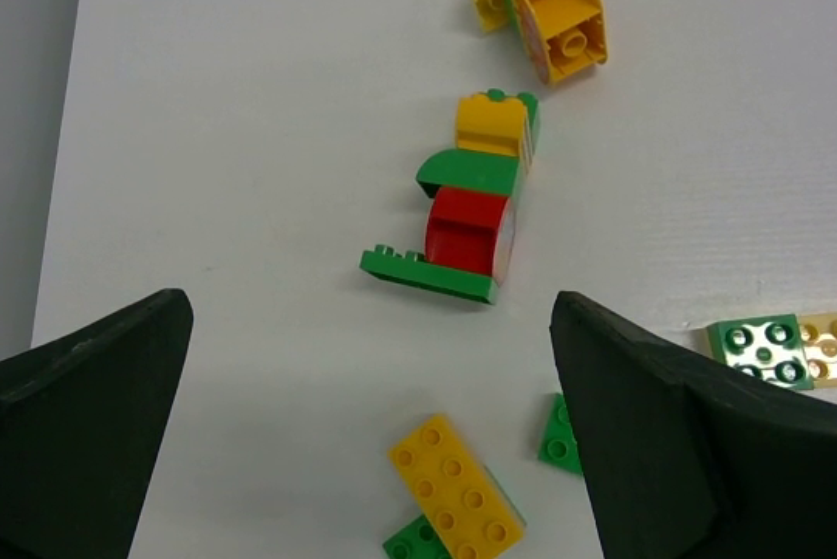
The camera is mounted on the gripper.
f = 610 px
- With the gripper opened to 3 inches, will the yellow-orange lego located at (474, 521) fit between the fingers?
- Yes
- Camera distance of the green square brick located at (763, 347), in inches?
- 10.0 inches
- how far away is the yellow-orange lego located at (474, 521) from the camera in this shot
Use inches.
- 10.5 inches
